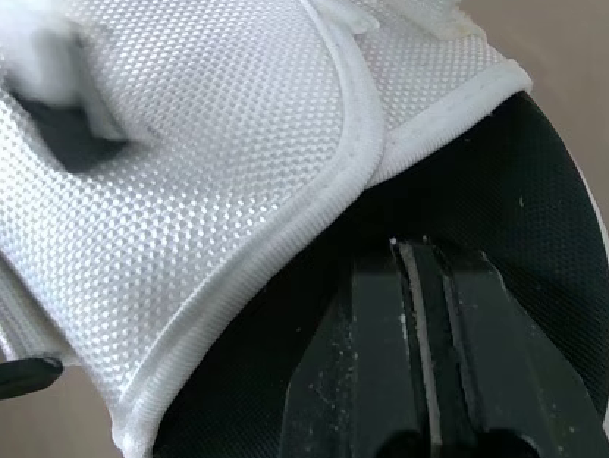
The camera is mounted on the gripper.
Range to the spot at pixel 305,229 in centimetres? 8.6 cm
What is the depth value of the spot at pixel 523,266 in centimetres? 9.5 cm
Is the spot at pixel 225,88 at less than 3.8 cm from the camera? no
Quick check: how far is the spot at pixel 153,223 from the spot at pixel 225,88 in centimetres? 2.5 cm
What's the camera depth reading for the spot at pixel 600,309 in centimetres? 9.1 cm
